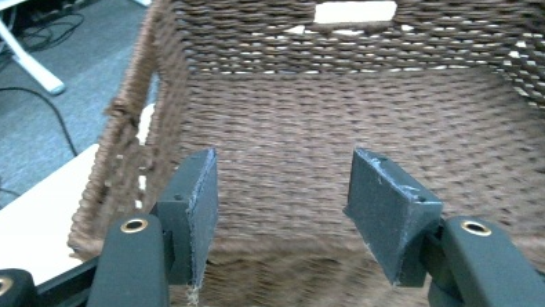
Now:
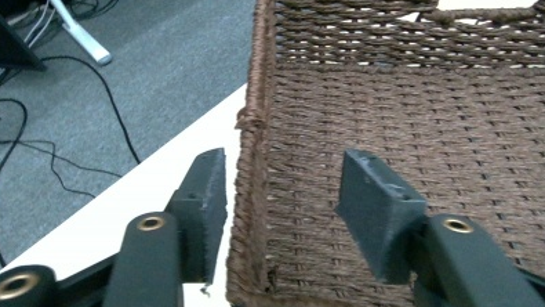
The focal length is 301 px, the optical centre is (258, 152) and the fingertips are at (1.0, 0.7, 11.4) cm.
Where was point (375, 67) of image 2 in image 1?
[280, 74]
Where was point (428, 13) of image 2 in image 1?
[309, 25]
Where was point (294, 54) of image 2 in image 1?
[206, 66]
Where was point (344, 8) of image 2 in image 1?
[238, 23]
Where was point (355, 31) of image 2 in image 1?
[253, 43]
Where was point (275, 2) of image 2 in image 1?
[176, 19]
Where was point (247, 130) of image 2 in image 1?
[114, 116]
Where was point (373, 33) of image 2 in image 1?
[269, 45]
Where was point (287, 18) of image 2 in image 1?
[192, 34]
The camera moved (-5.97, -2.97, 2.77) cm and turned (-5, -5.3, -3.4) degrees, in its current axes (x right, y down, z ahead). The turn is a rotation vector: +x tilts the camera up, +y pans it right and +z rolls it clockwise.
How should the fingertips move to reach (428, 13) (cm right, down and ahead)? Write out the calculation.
Match in image 1: (309, 25)
Lens distortion: small
With the camera's turn undone = (309, 25) rotated by (5, 5.3, 3.4) degrees = (350, -6)
Parallax in x = 350 − 428 = -78 px
Pixels from centre = 350 − 258 = 92 px
Depth = (focal length × move right − pixels from centre × move ahead) / parallax = (301 × (-5.97) − 92 × 2.77) / (-78) = (-1796.97 − 254.84) / (-78) = -2051.81 / (-78) = 26.3 cm
Right of the camera ≈ 15.0 cm
Down from the camera ≈ -12.4 cm
From the fingertips = (right, down, depth) − fingertips = (15.0, -12.4, 26.3) − (1.0, 0.7, 11.4) = (14.0, -13.1, 14.9) cm
Would closing now pinch that exact spot? no
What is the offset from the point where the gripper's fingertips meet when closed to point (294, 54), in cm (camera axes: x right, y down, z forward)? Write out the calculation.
Match in image 1: (206, 66)
Lens distortion: small
With the camera's turn undone = (206, 66) rotated by (5, 5.3, 3.4) degrees = (239, 36)
Parallax in x = 239 − 294 = -55 px
Pixels from centre = 239 − 258 = -19 px
Depth = (focal length × move right − pixels from centre × move ahead) / parallax = (301 × (-5.97) − (-19) × 2.77) / (-55) = (-1796.97 − (-52.63)) / (-55) = -1744.34 / (-55) = 31.7 cm
Right of the camera = (x − centre x) × depth / focal length = (294 − 258) × 31.7 / 301 = 3.8 cm
Down from the camera = (y − centre y) × depth / focal length = (54 − 152) × 31.7 / 301 = -10.3 cm
From the fingertips = (right, down, depth) − fingertips = (3.8, -10.3, 31.7) − (1.0, 0.7, 11.4) = (2.8, -11.0, 20.3) cm
Would closing now pinch that exact spot? no
